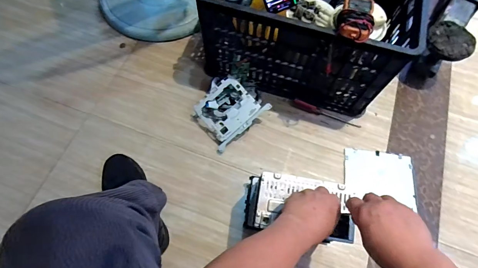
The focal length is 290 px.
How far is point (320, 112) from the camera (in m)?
0.834
